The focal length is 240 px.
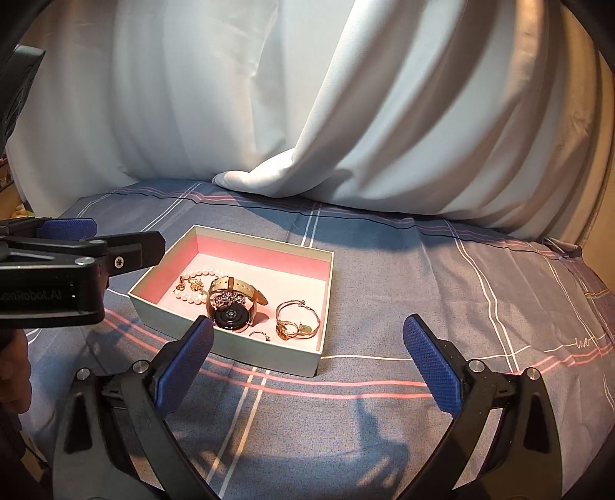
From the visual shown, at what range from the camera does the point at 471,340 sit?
0.761 ft

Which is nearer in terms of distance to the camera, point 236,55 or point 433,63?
point 433,63

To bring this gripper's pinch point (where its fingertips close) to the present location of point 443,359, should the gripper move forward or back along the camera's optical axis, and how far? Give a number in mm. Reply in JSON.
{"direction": "back", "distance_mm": 57}

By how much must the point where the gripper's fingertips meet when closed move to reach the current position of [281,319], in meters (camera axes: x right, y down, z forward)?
(-0.030, 0.044, 0.133)

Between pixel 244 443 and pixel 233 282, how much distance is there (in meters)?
0.152

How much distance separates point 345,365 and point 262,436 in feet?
0.350

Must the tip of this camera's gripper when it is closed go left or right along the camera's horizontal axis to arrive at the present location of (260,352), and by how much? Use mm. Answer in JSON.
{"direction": "left", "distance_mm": 41}

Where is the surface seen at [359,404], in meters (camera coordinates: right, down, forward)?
(0.048, 0.141, 0.177)

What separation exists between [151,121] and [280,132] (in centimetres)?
31.2

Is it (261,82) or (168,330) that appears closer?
(168,330)

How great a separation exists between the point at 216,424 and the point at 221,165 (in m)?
0.526

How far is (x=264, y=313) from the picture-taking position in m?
0.267

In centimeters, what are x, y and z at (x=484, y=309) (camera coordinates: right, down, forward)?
(26.3, 9.0, 27.0)

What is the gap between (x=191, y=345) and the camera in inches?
3.29

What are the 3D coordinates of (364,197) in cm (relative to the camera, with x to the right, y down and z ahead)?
(10.2, -9.0, 40.0)

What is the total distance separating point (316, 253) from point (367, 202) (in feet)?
0.571

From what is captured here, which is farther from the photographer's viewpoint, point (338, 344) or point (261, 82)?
point (261, 82)

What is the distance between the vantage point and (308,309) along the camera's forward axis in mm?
279

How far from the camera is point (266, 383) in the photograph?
0.638 feet

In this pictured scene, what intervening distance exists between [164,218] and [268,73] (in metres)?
0.352

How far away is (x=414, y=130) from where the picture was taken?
1.030 feet

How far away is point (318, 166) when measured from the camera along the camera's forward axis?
1.225ft

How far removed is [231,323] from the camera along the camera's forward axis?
0.780 feet

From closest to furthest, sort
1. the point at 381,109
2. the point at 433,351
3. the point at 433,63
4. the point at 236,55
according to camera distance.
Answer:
the point at 433,351 → the point at 433,63 → the point at 381,109 → the point at 236,55

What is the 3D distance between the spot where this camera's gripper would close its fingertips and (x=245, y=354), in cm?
10.7

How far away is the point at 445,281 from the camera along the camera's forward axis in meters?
0.317

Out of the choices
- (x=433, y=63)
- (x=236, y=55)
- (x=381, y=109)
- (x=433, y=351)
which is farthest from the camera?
(x=236, y=55)
